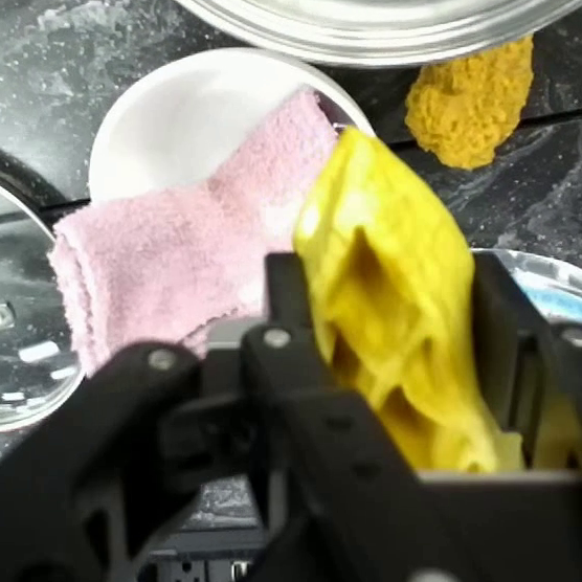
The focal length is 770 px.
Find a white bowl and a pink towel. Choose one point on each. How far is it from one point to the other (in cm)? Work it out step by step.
White bowl: pixel (193, 108), depth: about 31.6 cm
Pink towel: pixel (160, 251), depth: about 30.2 cm
Gap across the image: about 6.0 cm
Depth gap = 31.6 - 30.2 = 1.4 cm
Distance = sqrt(gap across the image^2 + depth gap^2) = sqrt(6.0^2 + 1.4^2) = 6.2 cm
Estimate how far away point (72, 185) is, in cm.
36.4
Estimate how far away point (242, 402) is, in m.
0.118
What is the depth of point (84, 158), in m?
0.356
